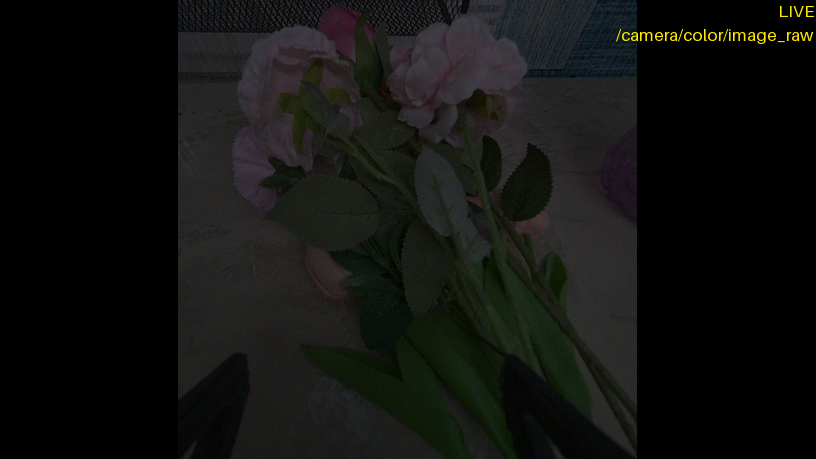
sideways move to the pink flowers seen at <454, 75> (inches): 1.6 to the right
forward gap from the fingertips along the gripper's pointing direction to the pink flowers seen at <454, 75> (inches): 3.4
